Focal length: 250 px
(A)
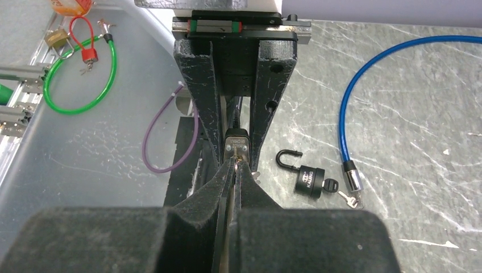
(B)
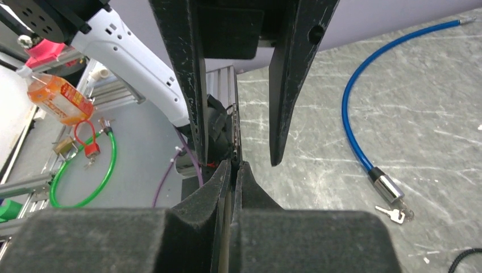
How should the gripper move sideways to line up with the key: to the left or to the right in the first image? Right.
